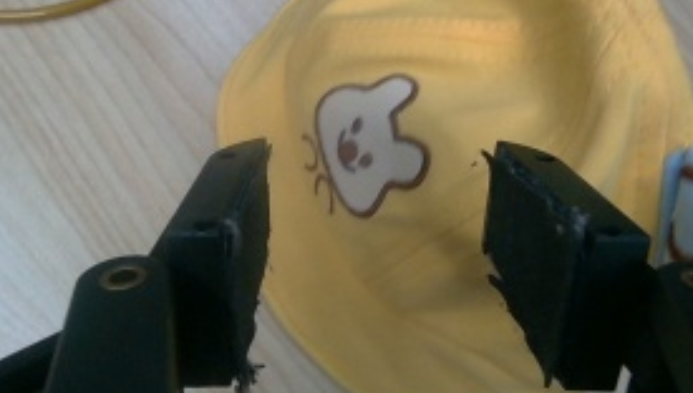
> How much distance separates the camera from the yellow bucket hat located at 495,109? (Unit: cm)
15.5
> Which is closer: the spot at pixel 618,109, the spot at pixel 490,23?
spot at pixel 618,109
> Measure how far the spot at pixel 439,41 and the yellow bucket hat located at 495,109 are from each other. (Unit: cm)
3.0
